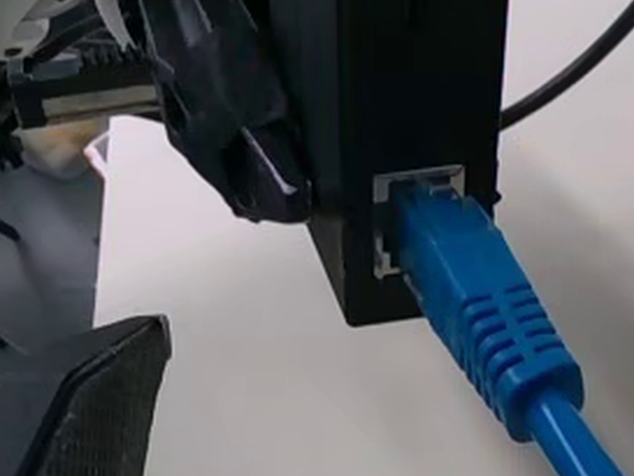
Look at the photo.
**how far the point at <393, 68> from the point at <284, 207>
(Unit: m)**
0.028 metres

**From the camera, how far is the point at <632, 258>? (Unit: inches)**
11.2 inches

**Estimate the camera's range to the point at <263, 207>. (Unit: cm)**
14.3 centimetres

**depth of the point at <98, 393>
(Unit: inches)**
3.2 inches

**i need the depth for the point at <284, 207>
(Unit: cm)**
13.8 centimetres

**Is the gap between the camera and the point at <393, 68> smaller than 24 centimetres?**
yes

